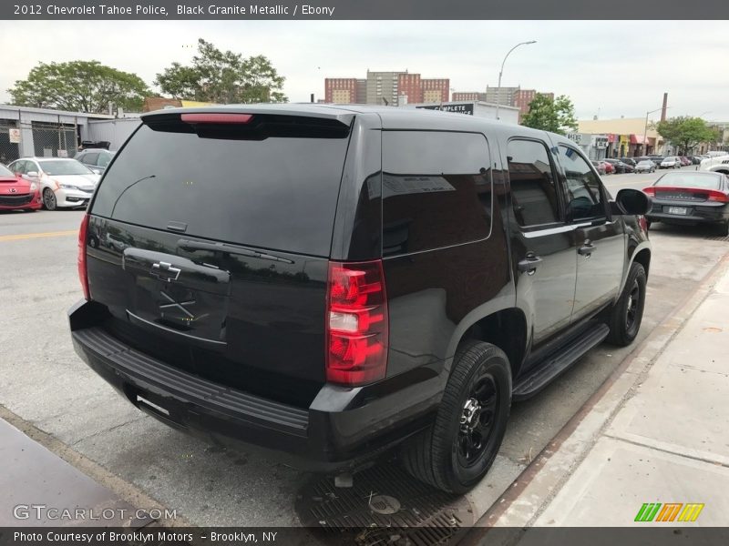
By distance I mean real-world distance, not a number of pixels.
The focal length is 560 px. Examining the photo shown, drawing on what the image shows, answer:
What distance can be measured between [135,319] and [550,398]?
3081mm

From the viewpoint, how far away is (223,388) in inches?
96.9

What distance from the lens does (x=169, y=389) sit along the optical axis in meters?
2.51

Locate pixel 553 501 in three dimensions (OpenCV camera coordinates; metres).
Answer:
(0.99, 1.20, 2.95)

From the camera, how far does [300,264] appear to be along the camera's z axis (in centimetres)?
219

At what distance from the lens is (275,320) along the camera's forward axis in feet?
7.34

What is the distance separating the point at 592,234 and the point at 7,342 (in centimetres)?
499

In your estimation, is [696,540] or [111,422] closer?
[696,540]

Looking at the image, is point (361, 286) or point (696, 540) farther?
point (696, 540)

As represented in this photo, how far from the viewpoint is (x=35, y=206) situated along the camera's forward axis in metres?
15.4

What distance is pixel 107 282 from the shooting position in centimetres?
291

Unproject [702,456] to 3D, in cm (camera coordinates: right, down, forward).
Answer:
(206, 112, 344)

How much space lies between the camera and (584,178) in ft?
14.0

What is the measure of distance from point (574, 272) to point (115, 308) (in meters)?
2.85

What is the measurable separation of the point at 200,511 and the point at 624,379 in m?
3.44

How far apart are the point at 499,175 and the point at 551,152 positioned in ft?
3.10

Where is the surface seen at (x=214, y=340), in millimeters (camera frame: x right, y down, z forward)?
(-643, 291, 2416)

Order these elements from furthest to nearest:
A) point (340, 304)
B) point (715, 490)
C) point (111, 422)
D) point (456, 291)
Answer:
point (111, 422)
point (715, 490)
point (456, 291)
point (340, 304)

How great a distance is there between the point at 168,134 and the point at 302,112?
3.07ft

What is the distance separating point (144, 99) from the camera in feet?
206

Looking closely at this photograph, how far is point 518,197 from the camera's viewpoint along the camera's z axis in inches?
127

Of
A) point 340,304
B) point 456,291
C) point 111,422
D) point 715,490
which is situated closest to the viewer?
point 340,304
